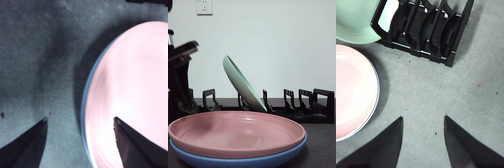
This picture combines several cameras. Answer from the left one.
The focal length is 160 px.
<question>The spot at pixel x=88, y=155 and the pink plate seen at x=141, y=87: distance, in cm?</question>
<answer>Roughly 10.4 centimetres in a straight line.</answer>
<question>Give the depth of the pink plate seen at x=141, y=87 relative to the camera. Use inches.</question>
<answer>The pink plate seen at x=141, y=87 sits about 7.8 inches away.</answer>
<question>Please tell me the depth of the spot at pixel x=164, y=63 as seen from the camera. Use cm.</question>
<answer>It's about 21.1 centimetres away.</answer>
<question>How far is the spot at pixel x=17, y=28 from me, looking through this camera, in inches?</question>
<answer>About 5.8 inches.</answer>
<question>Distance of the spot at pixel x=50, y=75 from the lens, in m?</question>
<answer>Estimated at 0.161 metres.</answer>
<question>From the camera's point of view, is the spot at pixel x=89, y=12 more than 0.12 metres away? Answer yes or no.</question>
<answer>Yes.</answer>
